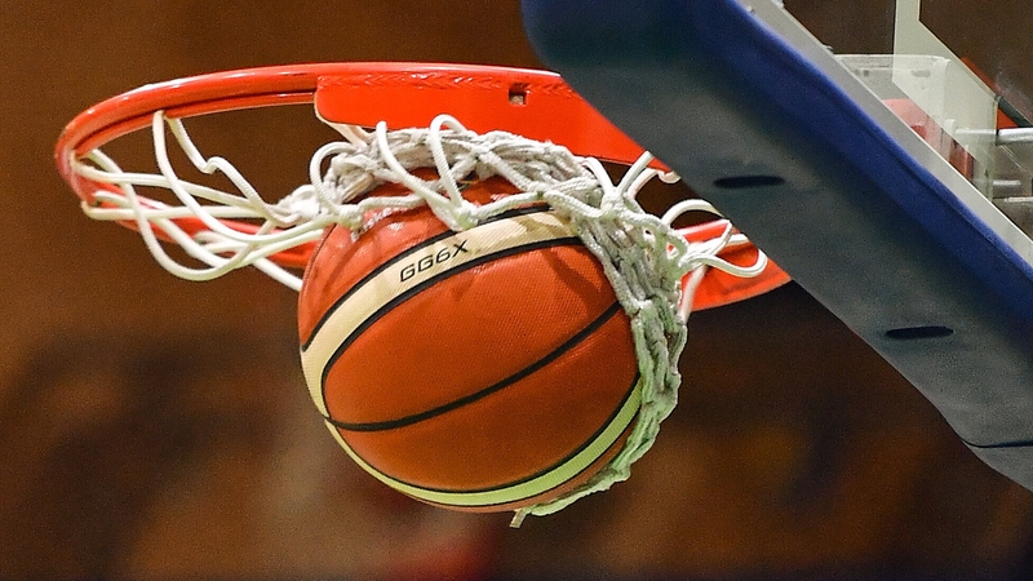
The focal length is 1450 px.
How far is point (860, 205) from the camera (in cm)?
79.0
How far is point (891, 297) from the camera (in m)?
0.842
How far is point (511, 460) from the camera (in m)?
0.935
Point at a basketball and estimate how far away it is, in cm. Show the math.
Pixel: (469, 353)
Edges: (306, 275), (629, 430)
Size in the image = √((629 − 306)² + (430 − 275)²) = 358 px
Real size ≈ 23.0 cm
Depth = focal length × real size ÷ size in the image = 1450 × 23.0 ÷ 358 = 93.2 cm
